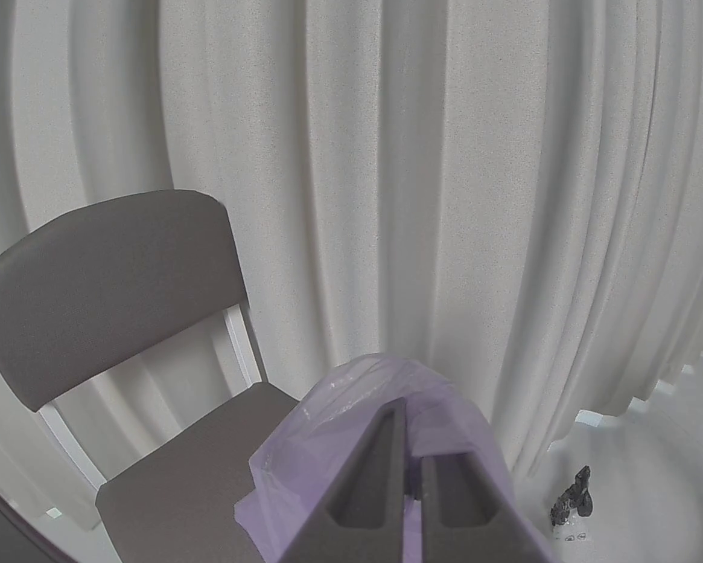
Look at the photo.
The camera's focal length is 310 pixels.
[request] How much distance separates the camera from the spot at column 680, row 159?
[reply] The spot at column 680, row 159 sits about 43.5 cm away.
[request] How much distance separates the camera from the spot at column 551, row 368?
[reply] The spot at column 551, row 368 sits about 53.5 cm away.
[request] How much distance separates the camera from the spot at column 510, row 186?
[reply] The spot at column 510, row 186 sits about 37.1 cm away.
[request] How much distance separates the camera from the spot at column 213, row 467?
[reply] The spot at column 213, row 467 sits about 43.8 cm away.
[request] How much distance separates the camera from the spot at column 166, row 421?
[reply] The spot at column 166, row 421 sits about 55.6 cm away.
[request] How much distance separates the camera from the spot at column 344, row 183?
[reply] The spot at column 344, row 183 sits about 37.2 cm away.
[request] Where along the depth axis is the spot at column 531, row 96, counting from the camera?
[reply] 30.7 cm, roughly.
